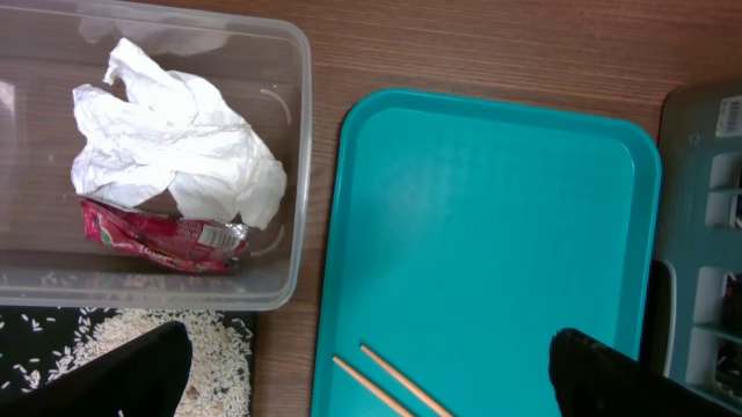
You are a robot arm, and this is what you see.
object length the red-and-white wrapper at 164,236: 12.5 cm
range to the crumpled napkin at 175,139: 29.3 cm
